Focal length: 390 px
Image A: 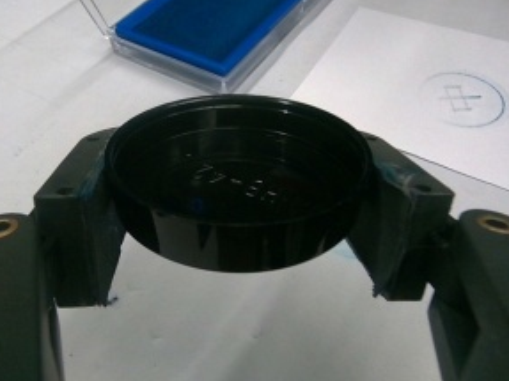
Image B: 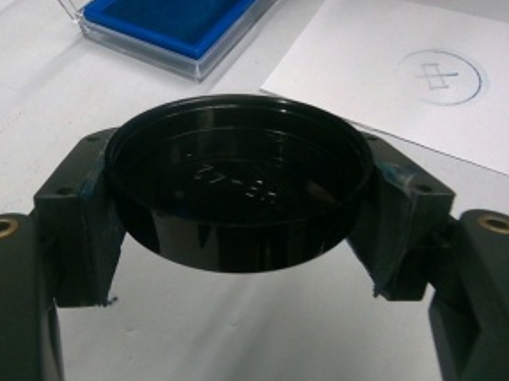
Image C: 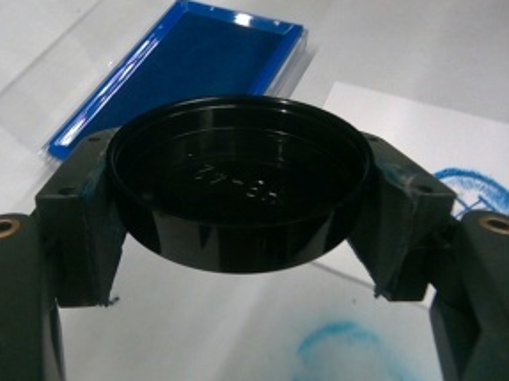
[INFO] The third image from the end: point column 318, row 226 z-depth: 7.4 centimetres.
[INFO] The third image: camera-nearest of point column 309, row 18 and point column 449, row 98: Point column 449, row 98.
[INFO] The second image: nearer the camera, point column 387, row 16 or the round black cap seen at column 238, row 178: The round black cap seen at column 238, row 178.
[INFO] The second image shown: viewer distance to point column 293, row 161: 11.2 centimetres.
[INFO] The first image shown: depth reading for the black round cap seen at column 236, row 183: 10.0 centimetres.
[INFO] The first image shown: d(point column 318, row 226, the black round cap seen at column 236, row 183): 3.2 centimetres.
